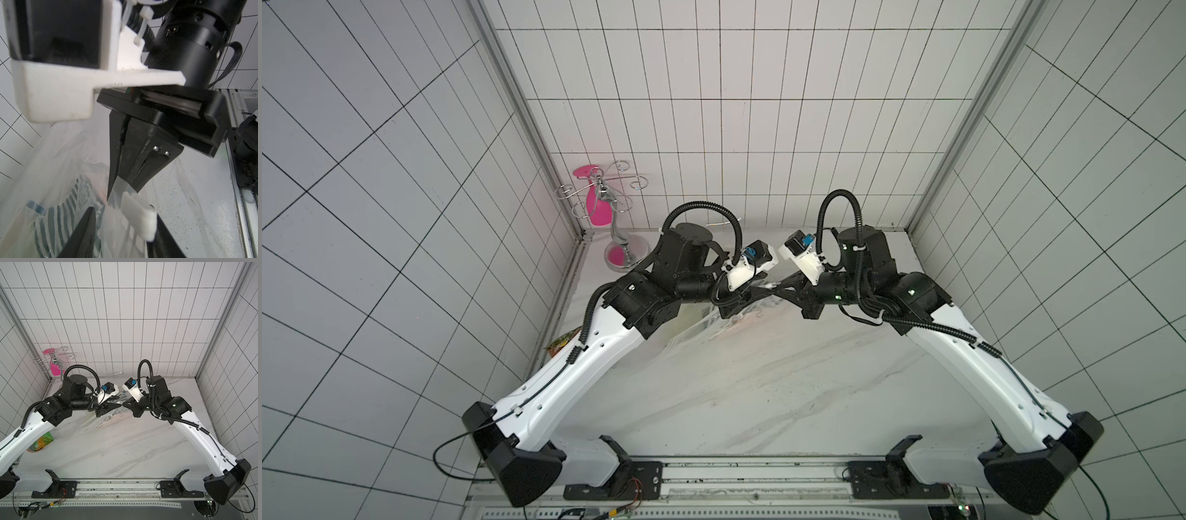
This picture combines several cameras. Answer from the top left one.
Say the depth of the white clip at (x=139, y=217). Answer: 7.6 cm
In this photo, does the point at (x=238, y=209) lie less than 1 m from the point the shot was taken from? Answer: yes
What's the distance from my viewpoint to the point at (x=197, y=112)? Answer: 9.1 cm
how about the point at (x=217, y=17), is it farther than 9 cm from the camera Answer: yes
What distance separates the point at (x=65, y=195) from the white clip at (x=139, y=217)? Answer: 45.2 cm
